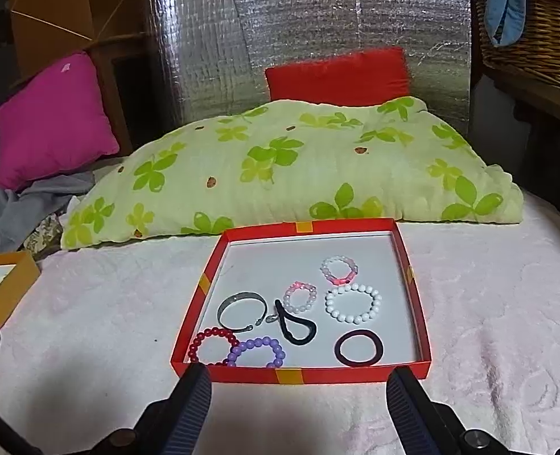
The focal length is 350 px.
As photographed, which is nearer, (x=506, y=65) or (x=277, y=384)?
(x=277, y=384)

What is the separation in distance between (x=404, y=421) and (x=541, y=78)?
74.8 cm

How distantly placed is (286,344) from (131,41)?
111.0cm

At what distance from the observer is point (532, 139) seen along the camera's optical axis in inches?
35.69

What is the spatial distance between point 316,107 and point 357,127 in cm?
12.8

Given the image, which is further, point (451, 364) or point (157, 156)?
point (157, 156)

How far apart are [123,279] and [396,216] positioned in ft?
1.496

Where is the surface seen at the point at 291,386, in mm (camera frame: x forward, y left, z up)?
(320, -11, -156)

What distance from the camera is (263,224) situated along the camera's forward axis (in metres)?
0.577

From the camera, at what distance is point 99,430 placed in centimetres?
29.5

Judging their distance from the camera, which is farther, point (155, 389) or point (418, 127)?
point (418, 127)

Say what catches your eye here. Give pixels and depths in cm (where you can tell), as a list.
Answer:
- white bead bracelet (353, 304)
- purple bead bracelet (256, 352)
- green clover-print pillow (290, 172): 56.6 cm
- dark hair tie (359, 349)
- grey bangle (239, 309)
- red bead bracelet (213, 344)

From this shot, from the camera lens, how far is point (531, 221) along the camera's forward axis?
0.524 meters

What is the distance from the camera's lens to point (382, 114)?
0.754m

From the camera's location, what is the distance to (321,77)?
0.947 meters

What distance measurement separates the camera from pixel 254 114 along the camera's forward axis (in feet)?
2.468

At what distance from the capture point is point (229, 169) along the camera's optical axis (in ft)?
1.946

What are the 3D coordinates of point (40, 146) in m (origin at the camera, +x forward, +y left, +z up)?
(0.766, 0.642, 0.241)
